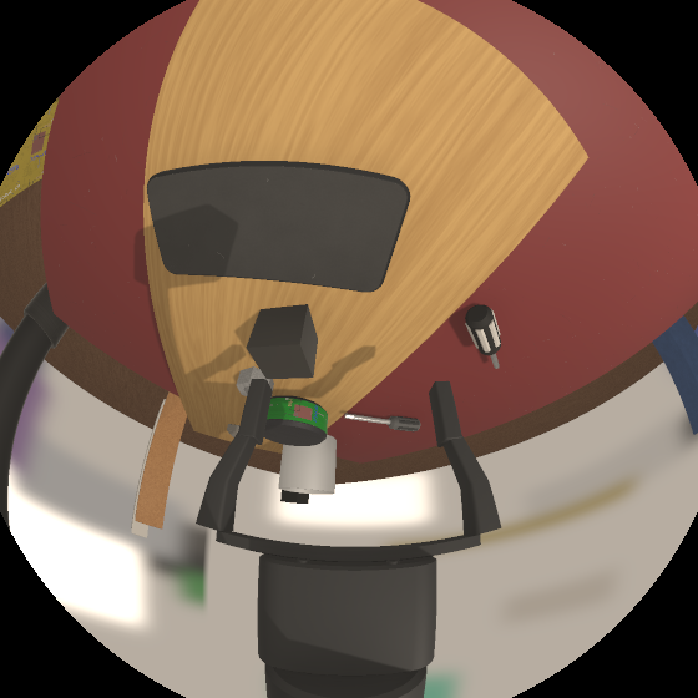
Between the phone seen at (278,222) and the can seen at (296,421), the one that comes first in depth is the phone.
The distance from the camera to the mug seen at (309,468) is 30 centimetres.
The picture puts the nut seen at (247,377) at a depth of 21 centimetres.
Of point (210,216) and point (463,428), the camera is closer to point (210,216).
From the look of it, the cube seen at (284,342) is 13 centimetres from the camera.
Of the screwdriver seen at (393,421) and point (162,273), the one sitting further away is the screwdriver seen at (393,421).
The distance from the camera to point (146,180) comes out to 8 centimetres.
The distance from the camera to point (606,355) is 20 centimetres.
